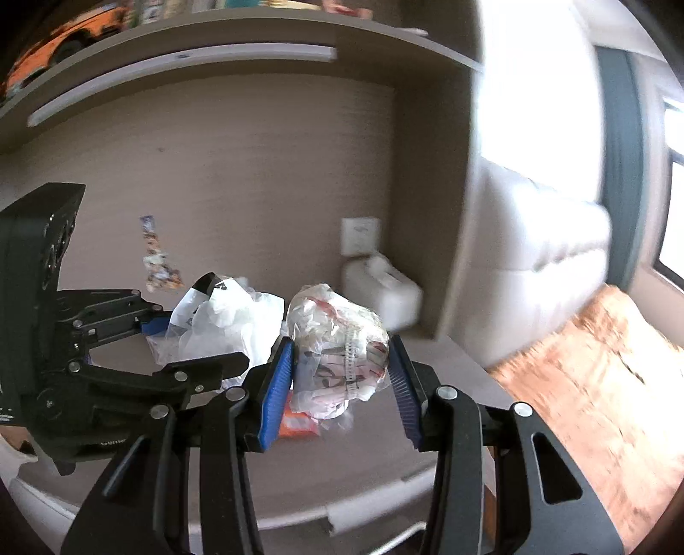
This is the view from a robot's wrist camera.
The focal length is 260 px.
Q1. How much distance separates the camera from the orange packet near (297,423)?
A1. 0.287m

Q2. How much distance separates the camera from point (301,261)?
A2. 0.562m

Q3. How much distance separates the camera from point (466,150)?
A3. 0.336m

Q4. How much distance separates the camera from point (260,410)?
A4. 0.073m

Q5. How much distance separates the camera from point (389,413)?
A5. 0.338m

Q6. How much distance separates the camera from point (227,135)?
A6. 0.392m

